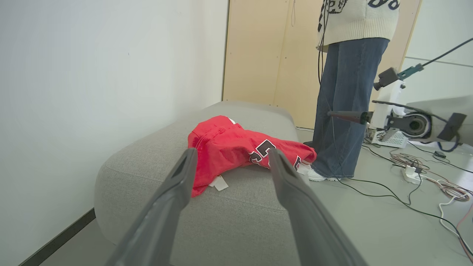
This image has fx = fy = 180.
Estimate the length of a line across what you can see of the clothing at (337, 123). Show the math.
Physical size ≈ 74.3 cm
Opposite edges: (324, 176), (359, 39)
Size in pixels = sqrt((359 - 324)^2 + (176 - 39)^2) = 141 px
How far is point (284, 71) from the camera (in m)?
1.861
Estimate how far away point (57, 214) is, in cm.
52.8
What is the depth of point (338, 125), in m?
0.982
